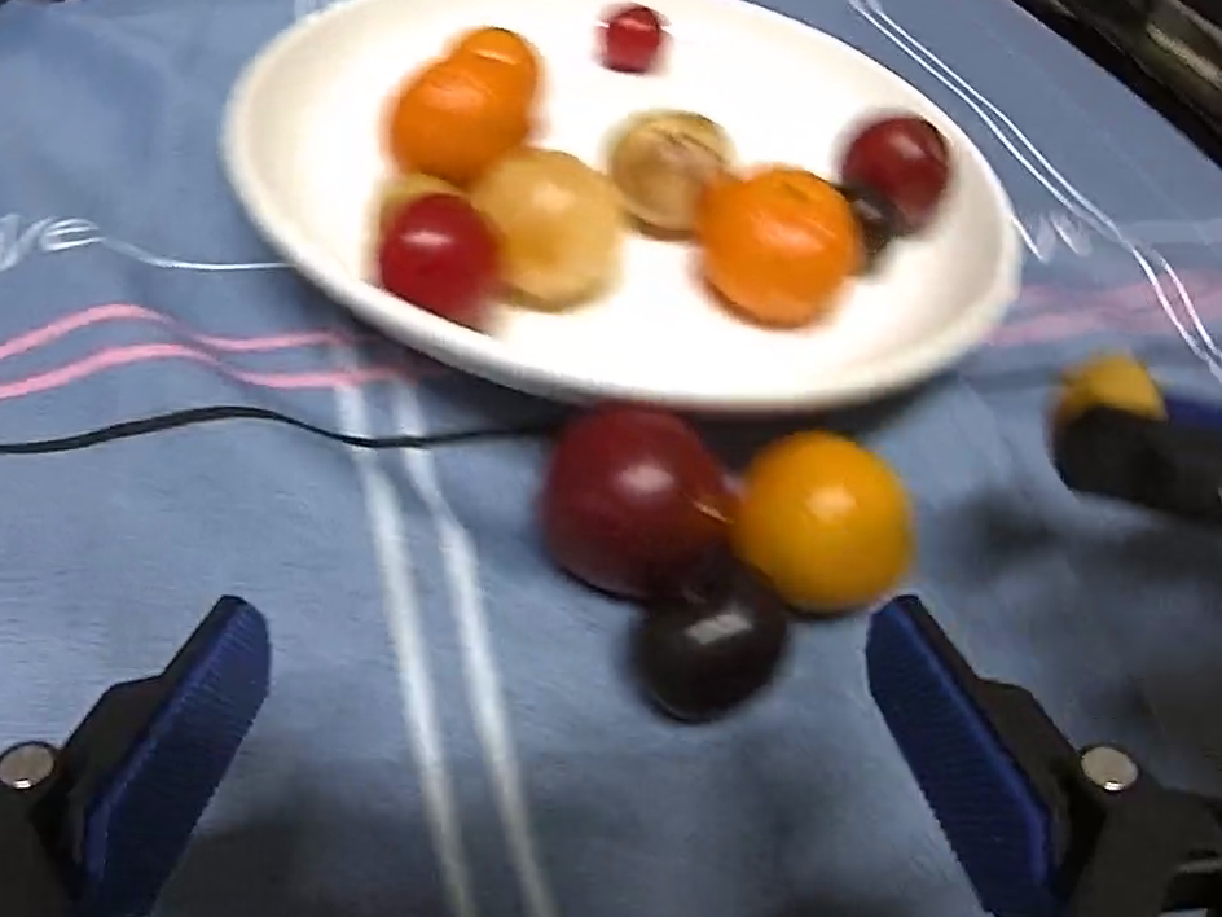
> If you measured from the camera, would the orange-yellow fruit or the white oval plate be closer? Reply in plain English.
the orange-yellow fruit
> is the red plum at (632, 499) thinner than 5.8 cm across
Yes.
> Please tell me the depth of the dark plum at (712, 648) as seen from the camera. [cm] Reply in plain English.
The dark plum at (712, 648) sits about 13.4 cm away.
